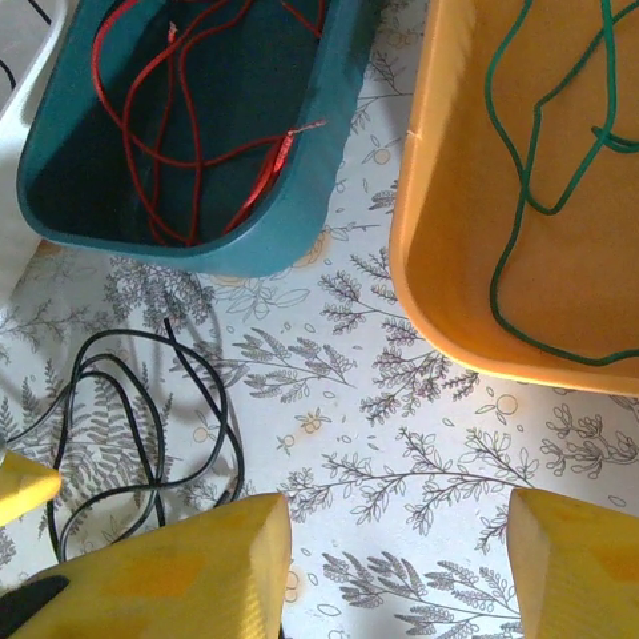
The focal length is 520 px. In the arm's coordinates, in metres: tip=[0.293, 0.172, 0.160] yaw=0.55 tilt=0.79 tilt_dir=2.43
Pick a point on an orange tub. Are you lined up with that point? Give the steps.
Orange tub: pixel (599, 273)
Going straight down, the gripper lands at: (494, 494)
Error right in the picture ≈ 0.054 m
Error up in the picture ≈ 0.094 m
Picture right, in the arm's axes = (cos(yaw), sin(yaw)) = (cos(0.55), sin(0.55)) = (0.853, 0.523)
Picture up, in the arm's axes = (-sin(yaw), cos(yaw)) = (-0.523, 0.853)
Move = error right × picture right + error up × picture up = 0.054 × (0.853, 0.523) + 0.094 × (-0.523, 0.853) = (-0.003, 0.108) m
Target = tip + move = (0.293, 0.172) + (-0.003, 0.108) = (0.290, 0.280) m
Distance to move = √((-0.003)² + 0.108²) = 0.108 m
Lined up (within 0.02 m)? 0.108 ≥ 0.02, so no
